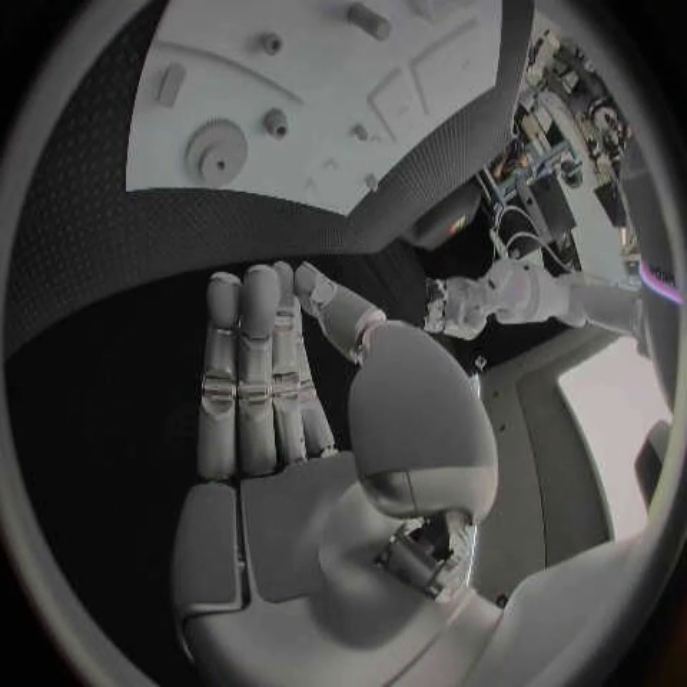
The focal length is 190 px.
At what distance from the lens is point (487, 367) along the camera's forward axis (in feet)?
8.078

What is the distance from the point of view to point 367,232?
1.873 ft

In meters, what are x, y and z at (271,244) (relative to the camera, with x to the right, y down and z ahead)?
(-0.130, -0.156, 0.345)

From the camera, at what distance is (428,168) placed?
1.217 ft

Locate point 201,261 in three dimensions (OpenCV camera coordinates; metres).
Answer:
(-0.220, -0.107, 0.255)

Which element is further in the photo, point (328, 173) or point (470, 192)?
point (470, 192)

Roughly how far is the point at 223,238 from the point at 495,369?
3.337 m

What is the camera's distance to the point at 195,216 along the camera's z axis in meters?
0.182

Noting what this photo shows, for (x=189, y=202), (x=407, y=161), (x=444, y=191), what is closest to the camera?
(x=189, y=202)

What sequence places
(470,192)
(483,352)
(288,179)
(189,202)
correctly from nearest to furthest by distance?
(189,202) < (288,179) < (470,192) < (483,352)

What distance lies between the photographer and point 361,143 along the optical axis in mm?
226

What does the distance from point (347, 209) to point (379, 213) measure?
15.7cm

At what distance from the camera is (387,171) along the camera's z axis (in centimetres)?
31.7

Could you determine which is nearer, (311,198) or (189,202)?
(189,202)

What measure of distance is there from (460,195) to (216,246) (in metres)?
1.470

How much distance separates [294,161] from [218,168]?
0.106 meters

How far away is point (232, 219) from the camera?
230 millimetres

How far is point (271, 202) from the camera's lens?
24.7 centimetres

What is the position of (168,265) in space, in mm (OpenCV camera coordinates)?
(-247, -92, 208)

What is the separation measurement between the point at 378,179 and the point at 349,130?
6.25 inches

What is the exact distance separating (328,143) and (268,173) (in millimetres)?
84

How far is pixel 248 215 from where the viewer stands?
243mm
